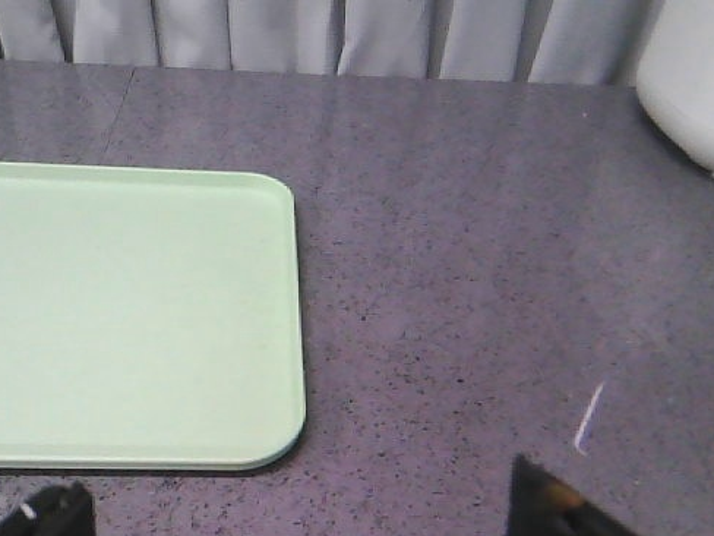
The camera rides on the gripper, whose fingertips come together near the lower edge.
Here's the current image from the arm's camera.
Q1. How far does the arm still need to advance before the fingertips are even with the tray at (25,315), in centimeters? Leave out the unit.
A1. 29.0

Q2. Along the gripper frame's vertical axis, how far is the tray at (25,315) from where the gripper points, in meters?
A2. down by 0.063

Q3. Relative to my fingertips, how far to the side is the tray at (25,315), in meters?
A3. left by 0.151

